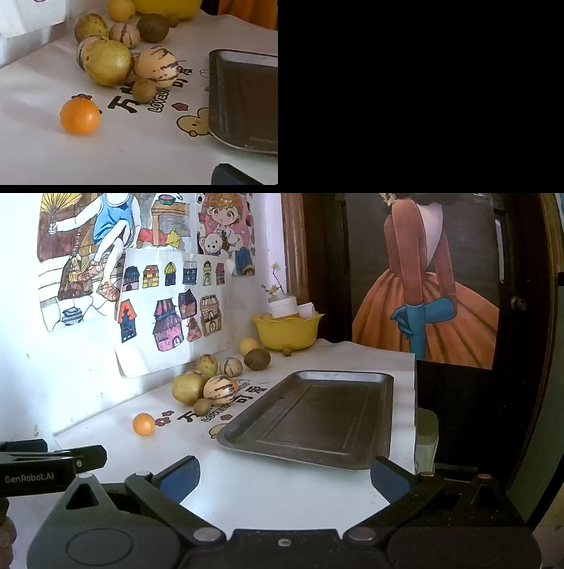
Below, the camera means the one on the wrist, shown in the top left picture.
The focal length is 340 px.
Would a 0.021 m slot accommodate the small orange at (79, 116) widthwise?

No.

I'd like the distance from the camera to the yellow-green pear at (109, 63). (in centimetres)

38.3 cm.

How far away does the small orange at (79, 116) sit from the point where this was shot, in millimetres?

294 mm.

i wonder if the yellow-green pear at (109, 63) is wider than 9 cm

No.

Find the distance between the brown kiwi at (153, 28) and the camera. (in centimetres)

56.5 cm.

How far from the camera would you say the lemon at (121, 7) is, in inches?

26.7 in.

